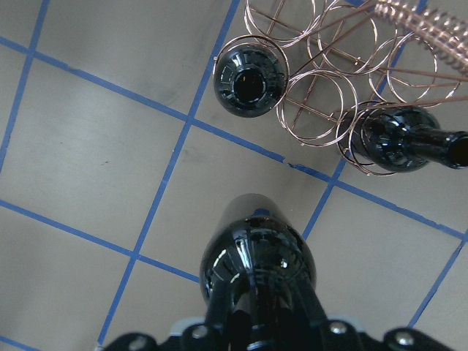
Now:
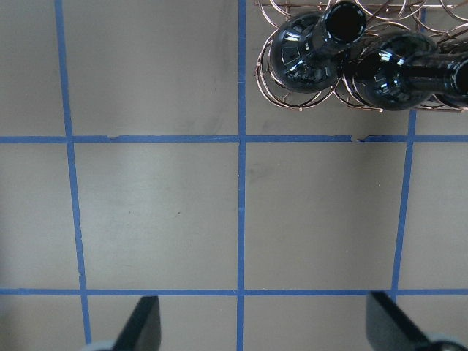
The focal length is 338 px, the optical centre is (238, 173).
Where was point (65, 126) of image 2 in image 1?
[31, 39]
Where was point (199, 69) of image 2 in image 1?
[175, 42]
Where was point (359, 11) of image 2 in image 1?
moved
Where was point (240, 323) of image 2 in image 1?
[123, 282]
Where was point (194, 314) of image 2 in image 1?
[85, 258]
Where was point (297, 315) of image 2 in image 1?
[177, 295]
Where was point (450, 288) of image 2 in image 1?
hidden
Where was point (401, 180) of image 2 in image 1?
[311, 213]
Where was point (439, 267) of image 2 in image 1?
hidden
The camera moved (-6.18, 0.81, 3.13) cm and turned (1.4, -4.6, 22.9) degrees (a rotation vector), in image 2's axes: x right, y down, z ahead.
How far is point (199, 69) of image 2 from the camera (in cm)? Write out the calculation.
Same point in image 1: (175, 42)
Lens distortion: small
Without the rotation = (175, 42) rotated by (-1.4, 4.6, -22.9) degrees = (159, 82)
Disparity in x = 159 - 199 = -40 px
Pixels from centre = 159 - 238 = -79 px
Depth = (focal length × move right - pixels from centre × move ahead) / disparity = (338 × (-6.18) - (-79) × 3.13) / (-40) = (-2088.84 - (-247.27)) / (-40) = -1841.57 / (-40) = 46.0 cm
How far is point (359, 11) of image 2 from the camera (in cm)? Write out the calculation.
Same point in image 1: it moved, so can't triangulate
Estimated depth ≈ 22.3 cm
